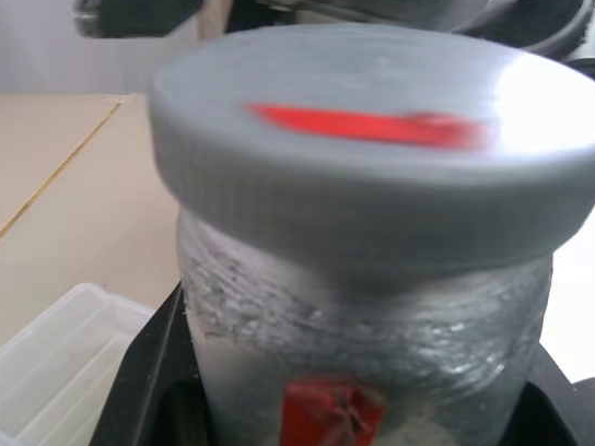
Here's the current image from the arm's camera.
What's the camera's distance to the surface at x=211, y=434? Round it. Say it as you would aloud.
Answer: six centimetres
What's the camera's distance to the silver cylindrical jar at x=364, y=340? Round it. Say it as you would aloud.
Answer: six centimetres
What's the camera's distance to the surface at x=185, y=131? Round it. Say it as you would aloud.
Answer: five centimetres
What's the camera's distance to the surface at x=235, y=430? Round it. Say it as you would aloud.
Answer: six centimetres
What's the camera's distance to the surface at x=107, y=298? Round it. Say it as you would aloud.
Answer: twenty-six centimetres
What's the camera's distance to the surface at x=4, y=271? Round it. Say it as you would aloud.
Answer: thirty-one centimetres
